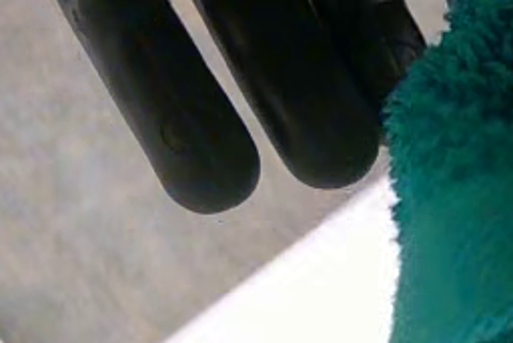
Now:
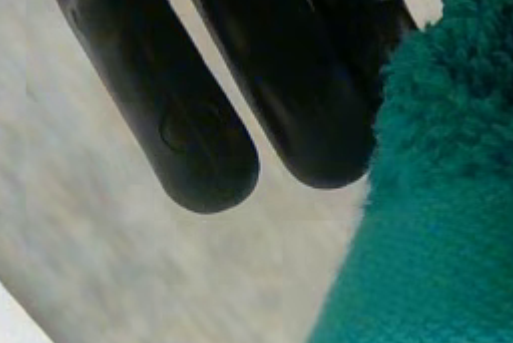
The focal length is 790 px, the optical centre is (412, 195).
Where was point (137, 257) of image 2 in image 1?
out of view
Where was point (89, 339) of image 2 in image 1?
out of view
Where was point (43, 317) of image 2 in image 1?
out of view
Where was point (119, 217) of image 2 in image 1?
out of view
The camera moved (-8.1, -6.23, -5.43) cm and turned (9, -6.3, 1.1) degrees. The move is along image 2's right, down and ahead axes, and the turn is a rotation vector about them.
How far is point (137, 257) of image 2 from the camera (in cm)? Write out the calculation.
Match in image 1: out of view, so can't triangulate
Depth by eye ≈ 68.0 cm
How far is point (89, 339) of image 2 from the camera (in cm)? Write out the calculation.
Match in image 1: out of view, so can't triangulate
Depth by eye ≈ 68.3 cm
